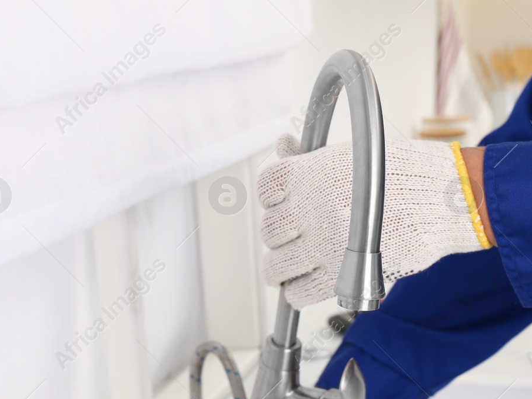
<question>To grasp the white knitted glove located at x=327, y=208, what opening width is needed?</question>
<answer>Just about 11.2 centimeters.</answer>
